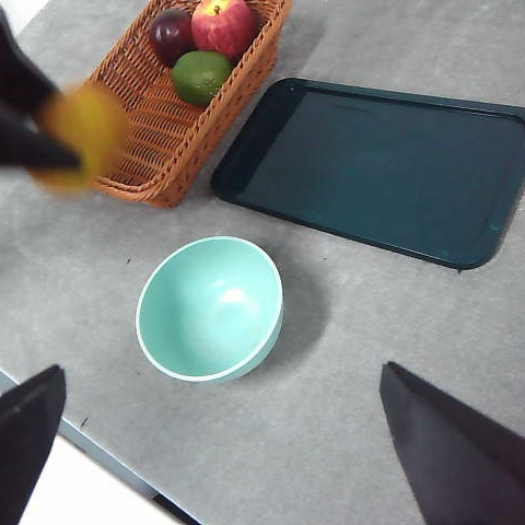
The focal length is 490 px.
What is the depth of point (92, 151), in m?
0.277
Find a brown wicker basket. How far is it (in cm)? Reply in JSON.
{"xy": [172, 166], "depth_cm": 45.3}
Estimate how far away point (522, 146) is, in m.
0.404
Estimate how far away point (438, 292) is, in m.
0.375
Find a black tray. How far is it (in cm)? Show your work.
Location: (417, 175)
Edge pixels: (248, 120), (519, 196)
Size in pixels = sqrt((519 - 248)^2 + (196 - 120)^2) = 281 px
Real size: about 26.8 cm
Depth = focal length * real size / size in pixels = 490 * 26.8 / 281 = 46.7 cm
